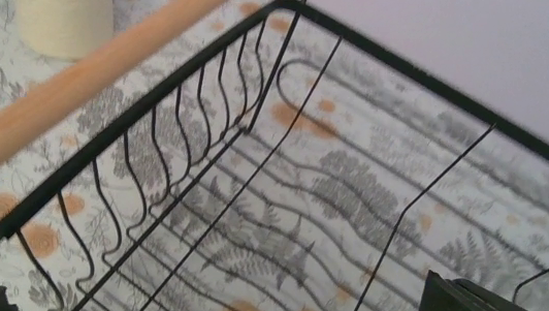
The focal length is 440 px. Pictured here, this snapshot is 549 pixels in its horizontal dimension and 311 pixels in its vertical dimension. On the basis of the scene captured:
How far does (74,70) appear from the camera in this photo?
0.19 m

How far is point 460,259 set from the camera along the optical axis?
0.46 metres

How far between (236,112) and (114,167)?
0.491 feet

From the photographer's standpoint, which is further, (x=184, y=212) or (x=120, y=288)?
(x=184, y=212)

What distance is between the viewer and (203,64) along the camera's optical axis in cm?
29.3

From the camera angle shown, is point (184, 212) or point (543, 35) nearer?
point (184, 212)

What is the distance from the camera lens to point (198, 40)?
1.731 feet

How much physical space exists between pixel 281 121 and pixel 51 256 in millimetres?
271

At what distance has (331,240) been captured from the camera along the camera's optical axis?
1.390ft

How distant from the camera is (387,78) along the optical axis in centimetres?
59.6

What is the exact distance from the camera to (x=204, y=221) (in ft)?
1.28

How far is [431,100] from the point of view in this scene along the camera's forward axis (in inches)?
23.51

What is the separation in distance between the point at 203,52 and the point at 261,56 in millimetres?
259

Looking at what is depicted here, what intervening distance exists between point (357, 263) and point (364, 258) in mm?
10

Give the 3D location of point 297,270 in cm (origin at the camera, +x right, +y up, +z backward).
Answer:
(1.9, -10.0, -39.4)

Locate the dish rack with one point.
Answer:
(398, 54)

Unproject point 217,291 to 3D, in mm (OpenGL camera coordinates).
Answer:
(-47, -111, -358)

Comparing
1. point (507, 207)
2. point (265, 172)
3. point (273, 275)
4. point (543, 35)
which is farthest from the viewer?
point (507, 207)
